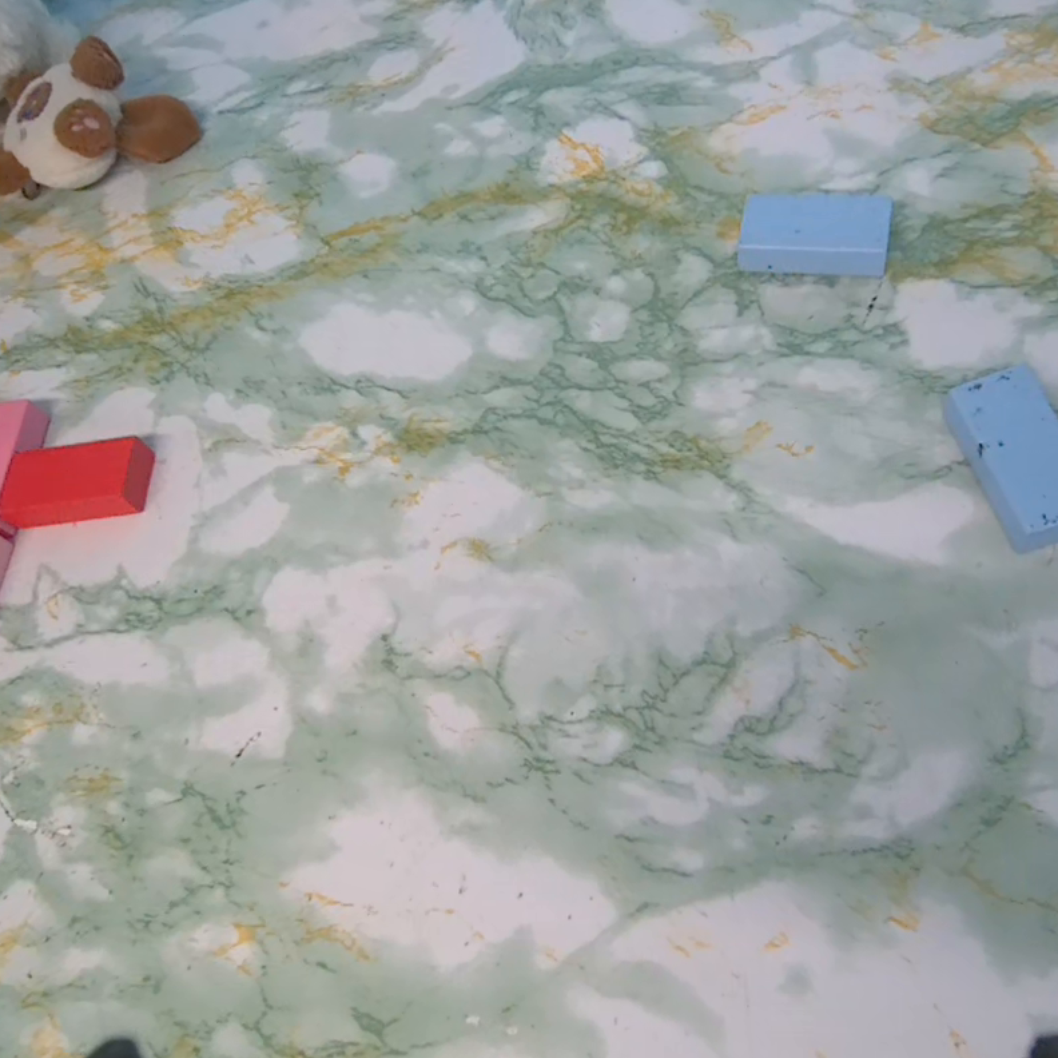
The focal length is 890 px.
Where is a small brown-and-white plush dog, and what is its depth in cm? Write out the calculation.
Position in the image: (74, 124)
Opposite edges: (64, 66), (99, 179)
Apparent span = sqrt((99 - 64)^2 + (179 - 66)^2) = 118 px
True span: about 6.0 cm
Depth = focal length * true span / apparent span = 890 * 6.0 / 118 = 45.3 cm
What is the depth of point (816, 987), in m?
0.266
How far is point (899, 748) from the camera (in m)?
0.291
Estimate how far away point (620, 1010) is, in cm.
27.2
